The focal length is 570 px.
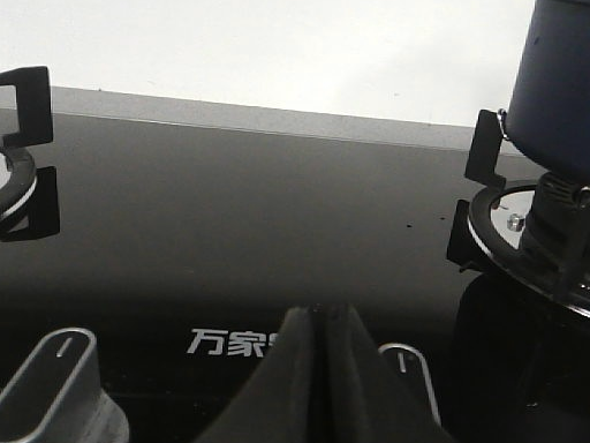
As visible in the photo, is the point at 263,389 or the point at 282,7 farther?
the point at 282,7

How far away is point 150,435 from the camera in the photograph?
0.20m

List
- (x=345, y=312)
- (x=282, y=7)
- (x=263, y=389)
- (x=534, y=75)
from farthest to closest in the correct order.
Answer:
(x=282, y=7)
(x=534, y=75)
(x=345, y=312)
(x=263, y=389)

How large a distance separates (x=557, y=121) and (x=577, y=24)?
0.04 metres

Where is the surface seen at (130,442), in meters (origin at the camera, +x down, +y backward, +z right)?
(0.063, -0.172, -0.047)

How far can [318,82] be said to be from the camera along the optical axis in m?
0.55

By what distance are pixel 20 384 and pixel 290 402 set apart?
10.3 cm

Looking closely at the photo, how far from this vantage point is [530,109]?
28.8cm

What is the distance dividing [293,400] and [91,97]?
20.04 inches

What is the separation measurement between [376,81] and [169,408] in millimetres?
416

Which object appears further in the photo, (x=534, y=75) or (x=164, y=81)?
(x=164, y=81)

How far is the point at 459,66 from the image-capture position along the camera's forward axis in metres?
0.54

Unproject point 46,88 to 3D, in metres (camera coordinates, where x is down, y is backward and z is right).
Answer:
(-0.085, -0.369, -0.158)

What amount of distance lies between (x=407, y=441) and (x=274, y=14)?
1.643 ft

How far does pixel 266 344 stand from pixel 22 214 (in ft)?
0.57

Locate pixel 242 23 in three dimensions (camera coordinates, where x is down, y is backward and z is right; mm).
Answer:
(-184, -524, -49)

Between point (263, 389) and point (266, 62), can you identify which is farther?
point (266, 62)

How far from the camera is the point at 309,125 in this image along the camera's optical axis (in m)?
0.52

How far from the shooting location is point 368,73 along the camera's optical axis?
1.791 feet

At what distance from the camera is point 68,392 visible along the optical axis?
155 mm

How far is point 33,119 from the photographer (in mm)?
373

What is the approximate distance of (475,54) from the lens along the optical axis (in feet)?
1.77

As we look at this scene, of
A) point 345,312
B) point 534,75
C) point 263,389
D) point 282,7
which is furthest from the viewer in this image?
point 282,7
